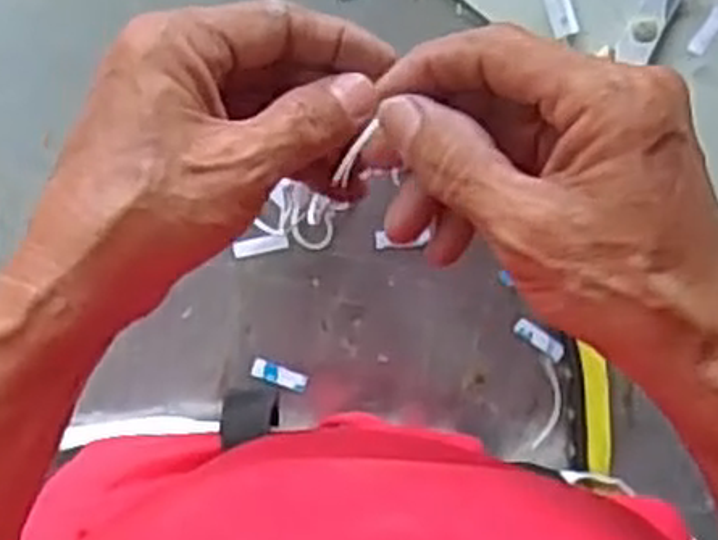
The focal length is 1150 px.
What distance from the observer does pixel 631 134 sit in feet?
1.064

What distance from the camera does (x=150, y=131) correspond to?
0.350 metres

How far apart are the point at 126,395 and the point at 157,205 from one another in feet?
0.677

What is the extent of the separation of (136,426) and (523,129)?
24.7 cm

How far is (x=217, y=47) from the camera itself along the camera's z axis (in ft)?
1.207

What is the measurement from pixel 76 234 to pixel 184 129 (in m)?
0.046

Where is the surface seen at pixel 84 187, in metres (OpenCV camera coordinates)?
(-0.084, -0.025, 0.347)

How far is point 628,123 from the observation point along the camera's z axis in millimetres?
324

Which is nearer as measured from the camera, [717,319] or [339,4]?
[717,319]

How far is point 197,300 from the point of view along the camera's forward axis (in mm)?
531

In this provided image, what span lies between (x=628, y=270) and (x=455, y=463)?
95 mm

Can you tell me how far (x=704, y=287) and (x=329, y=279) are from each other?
0.750 feet

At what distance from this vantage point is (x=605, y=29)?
529mm

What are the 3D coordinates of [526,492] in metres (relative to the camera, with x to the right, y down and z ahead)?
(0.053, 0.070, 0.371)

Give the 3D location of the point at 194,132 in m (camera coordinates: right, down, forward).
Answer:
(-0.051, -0.042, 0.353)

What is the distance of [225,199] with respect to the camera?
352 mm

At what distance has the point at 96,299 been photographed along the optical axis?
13.66 inches

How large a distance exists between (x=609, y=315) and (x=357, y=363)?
0.713 feet

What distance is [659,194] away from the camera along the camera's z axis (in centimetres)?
32.7
